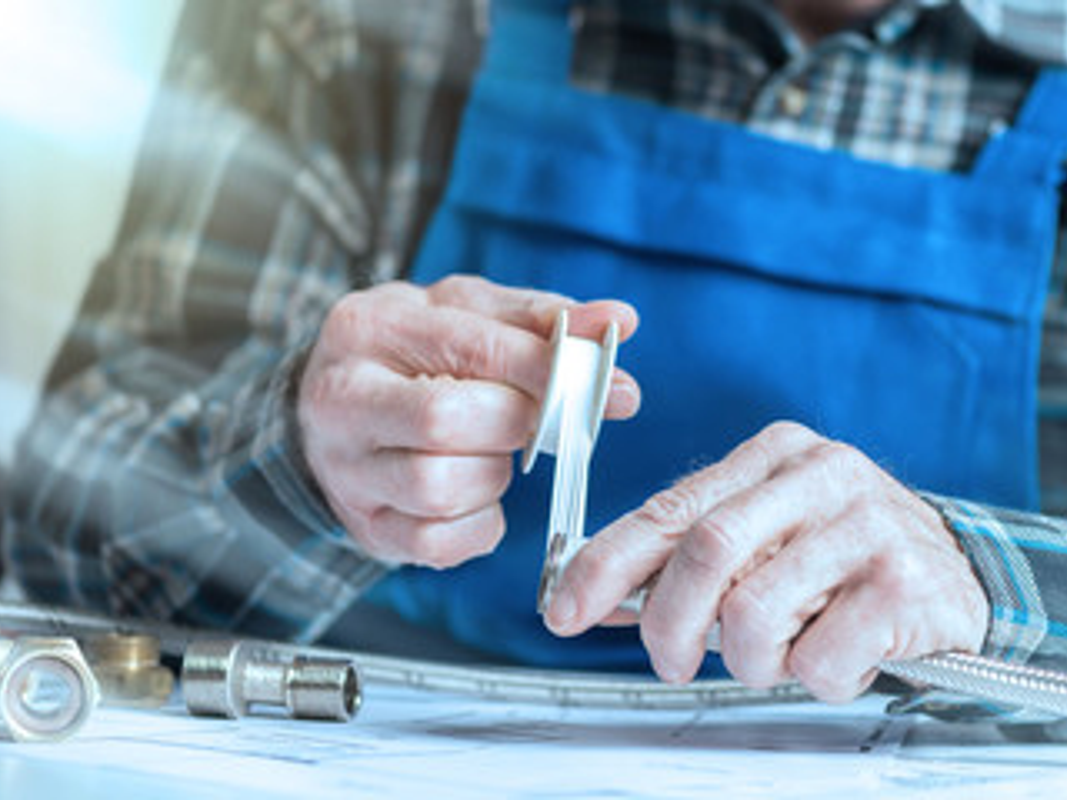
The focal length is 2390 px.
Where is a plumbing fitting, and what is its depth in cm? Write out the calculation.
Location: (265, 681)
Opposite edges: (181, 671), (361, 695)
Apparent size = sqrt((361 - 181)^2 + (695 - 671)^2) = 182 px
Physical size ≈ 4.2 cm
Depth = focal length * physical size / apparent size = 2390 * 4.2 / 182 = 55.2 cm
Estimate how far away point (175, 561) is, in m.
0.700
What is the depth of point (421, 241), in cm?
72.2
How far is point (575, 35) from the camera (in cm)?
71.1
